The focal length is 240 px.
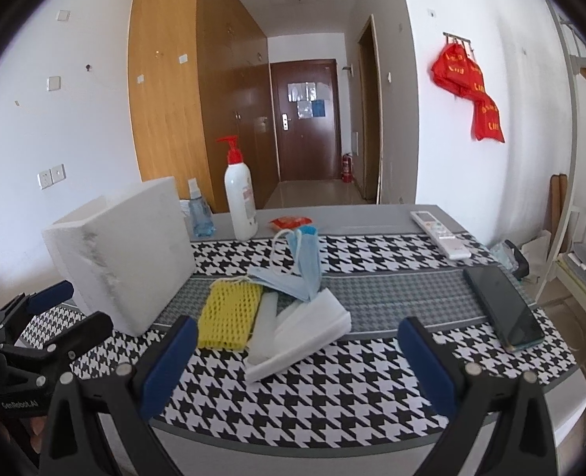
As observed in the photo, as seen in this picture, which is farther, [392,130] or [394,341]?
[392,130]

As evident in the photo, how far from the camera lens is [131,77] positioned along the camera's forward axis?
1.130 m

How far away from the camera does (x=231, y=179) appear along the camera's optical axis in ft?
1.345

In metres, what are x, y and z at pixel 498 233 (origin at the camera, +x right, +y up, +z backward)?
(1.517, 0.052, -1.297)

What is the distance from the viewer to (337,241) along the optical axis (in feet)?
1.409

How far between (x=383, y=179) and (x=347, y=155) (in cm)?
176.6

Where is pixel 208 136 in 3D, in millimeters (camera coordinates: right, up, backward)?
(-550, 667, -1402)

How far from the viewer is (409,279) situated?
1.017 feet

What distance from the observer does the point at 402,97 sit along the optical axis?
1255mm

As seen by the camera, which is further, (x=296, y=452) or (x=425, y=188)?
(x=425, y=188)

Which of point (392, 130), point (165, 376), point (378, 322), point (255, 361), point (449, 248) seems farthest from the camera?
point (392, 130)

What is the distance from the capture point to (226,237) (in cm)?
48.6

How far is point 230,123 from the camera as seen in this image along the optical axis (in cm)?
177.0

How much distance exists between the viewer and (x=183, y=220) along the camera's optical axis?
1.136 feet

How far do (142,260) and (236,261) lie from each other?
0.554 feet

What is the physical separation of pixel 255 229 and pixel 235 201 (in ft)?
0.256

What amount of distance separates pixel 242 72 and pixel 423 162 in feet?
6.220

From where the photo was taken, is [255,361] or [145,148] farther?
[145,148]

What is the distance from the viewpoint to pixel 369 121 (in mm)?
2416

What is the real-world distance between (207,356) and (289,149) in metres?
3.828

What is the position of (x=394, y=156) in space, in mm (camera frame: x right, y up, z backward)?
(747, 606, -1597)

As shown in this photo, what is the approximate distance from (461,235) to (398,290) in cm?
24.6

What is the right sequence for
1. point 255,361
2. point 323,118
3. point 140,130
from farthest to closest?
point 323,118 > point 140,130 > point 255,361
